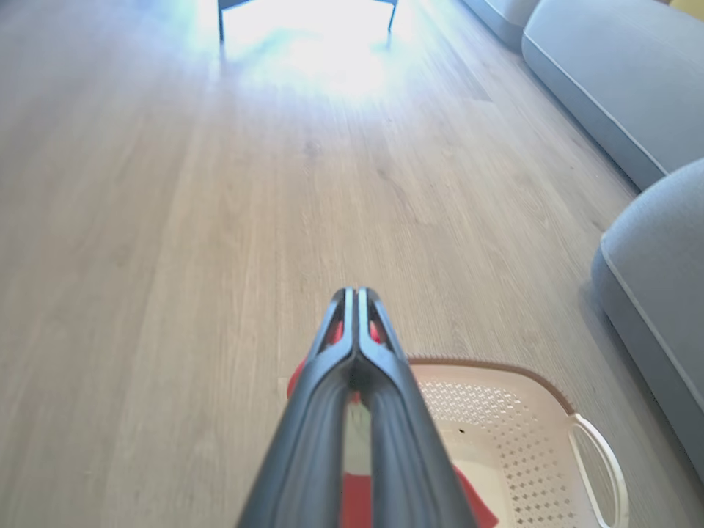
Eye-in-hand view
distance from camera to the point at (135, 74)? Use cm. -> About 88.6 cm.
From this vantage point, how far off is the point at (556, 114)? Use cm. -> The depth is 120.8 cm.
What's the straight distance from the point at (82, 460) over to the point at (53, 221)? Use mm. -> Best guess: 391 mm.
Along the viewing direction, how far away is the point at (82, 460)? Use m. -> The camera is 0.412 m from the point at (82, 460).
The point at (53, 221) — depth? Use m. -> It's about 0.595 m away.
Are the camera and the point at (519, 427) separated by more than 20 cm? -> Yes
